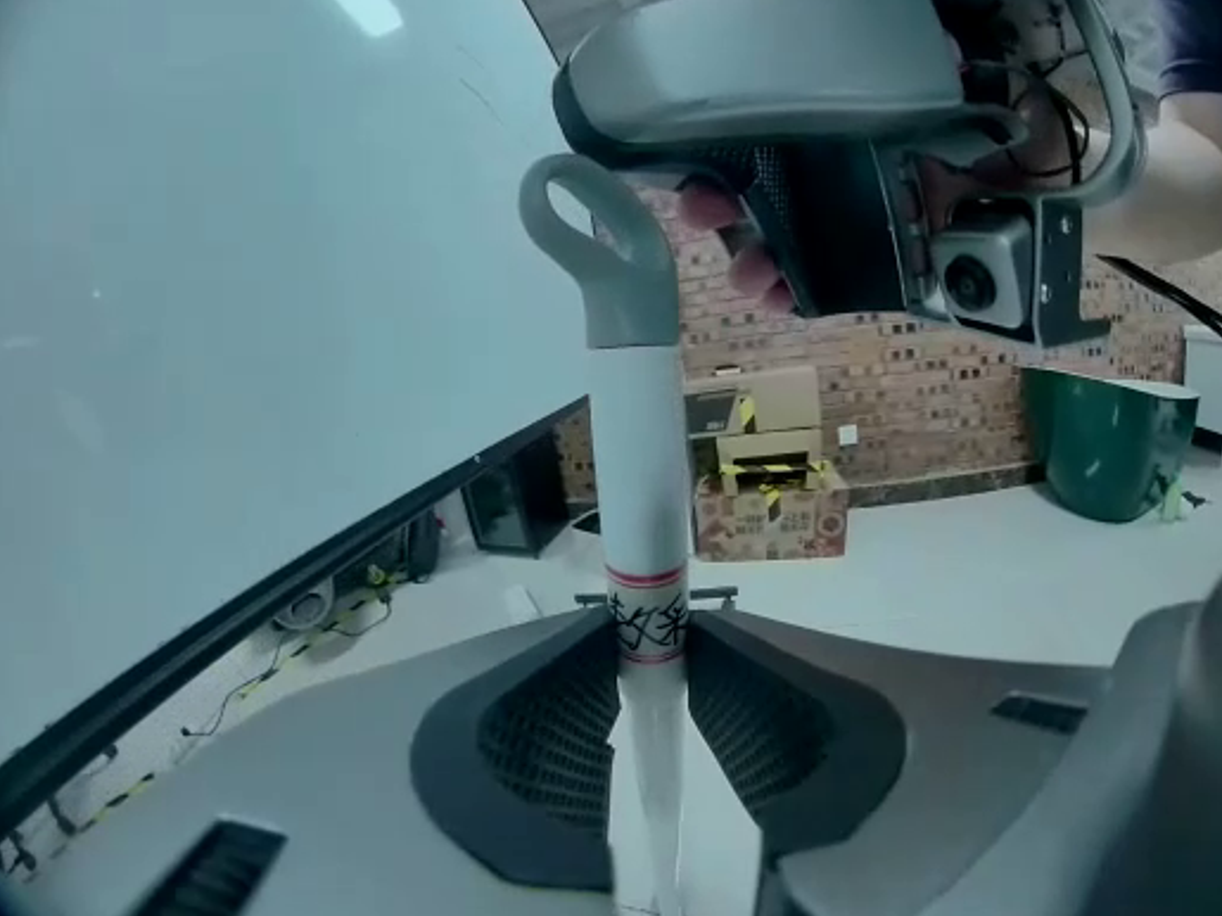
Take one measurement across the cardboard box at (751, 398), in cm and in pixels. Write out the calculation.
Actual size ≈ 23.3 cm
Endpoints: (748, 372), (756, 431)
Apparent size = √((756 - 748)² + (431 - 372)²) = 60 px
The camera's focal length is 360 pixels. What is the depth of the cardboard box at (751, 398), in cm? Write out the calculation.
Depth = focal length × actual size / apparent size = 360 × 23.3 / 60 = 139.8 cm
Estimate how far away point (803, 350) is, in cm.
157.3
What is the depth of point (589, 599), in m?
1.200
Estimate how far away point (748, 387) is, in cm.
134.8
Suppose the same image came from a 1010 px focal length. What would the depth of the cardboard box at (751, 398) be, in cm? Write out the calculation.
Depth = focal length × actual size / apparent size = 1010 × 23.3 / 60 = 392.2 cm
